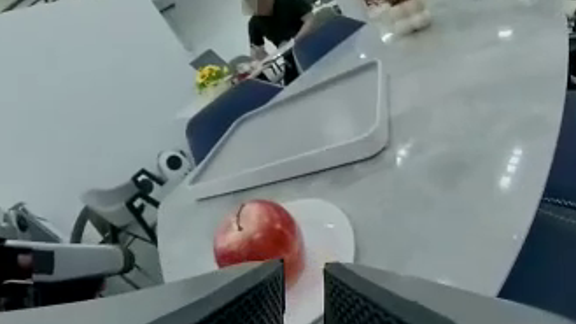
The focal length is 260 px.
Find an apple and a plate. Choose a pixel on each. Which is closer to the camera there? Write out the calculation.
Apple: pixel (259, 230), depth: about 19.9 cm
Plate: pixel (326, 230), depth: about 24.2 cm
Depths: 19.9 < 24.2
Closer: apple
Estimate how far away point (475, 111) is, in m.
0.269
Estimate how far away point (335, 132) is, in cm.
37.9
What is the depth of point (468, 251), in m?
0.159
